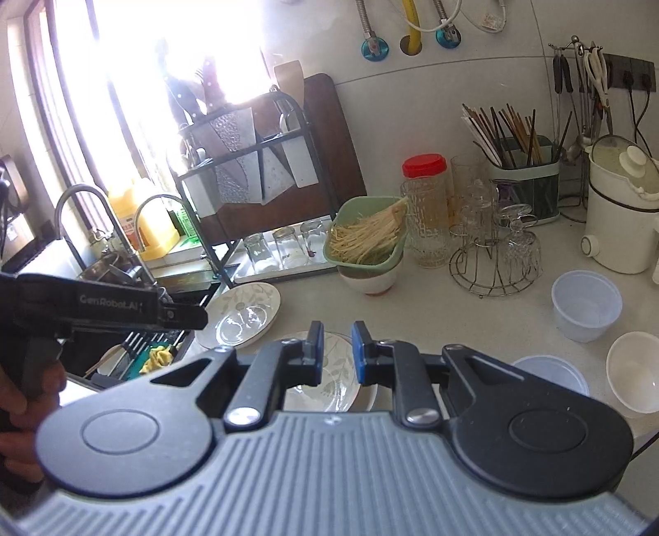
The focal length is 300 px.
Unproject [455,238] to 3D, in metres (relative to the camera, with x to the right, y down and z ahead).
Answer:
(0.249, -0.030, 0.587)

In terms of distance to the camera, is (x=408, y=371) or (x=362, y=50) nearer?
(x=408, y=371)

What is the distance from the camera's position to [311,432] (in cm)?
5.1

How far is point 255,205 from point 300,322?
278 millimetres

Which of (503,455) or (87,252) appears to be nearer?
(503,455)

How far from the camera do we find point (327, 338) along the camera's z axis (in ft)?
1.404

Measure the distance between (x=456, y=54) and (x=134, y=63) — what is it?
91.8cm

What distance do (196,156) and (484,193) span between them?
545mm

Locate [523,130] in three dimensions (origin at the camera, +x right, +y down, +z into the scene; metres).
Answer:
(0.362, -0.234, 0.465)

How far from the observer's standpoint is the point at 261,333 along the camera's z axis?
49.8 cm

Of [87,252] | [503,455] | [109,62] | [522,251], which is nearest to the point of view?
[503,455]

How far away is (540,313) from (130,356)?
93.0 cm

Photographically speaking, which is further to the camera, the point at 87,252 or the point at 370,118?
the point at 87,252

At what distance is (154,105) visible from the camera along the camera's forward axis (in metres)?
0.753

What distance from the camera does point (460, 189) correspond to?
1.712 feet

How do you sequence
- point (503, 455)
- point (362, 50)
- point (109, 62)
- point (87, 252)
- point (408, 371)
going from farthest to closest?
point (87, 252), point (109, 62), point (362, 50), point (408, 371), point (503, 455)

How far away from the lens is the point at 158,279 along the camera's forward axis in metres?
0.891

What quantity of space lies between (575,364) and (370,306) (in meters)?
0.349

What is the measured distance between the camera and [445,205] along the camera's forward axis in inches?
20.57

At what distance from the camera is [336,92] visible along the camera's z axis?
1.908 ft

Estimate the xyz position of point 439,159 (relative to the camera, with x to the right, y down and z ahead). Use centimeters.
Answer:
(20.9, -18.5, 55.9)

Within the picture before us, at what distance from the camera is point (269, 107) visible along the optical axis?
49.9cm

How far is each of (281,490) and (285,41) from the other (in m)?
0.705
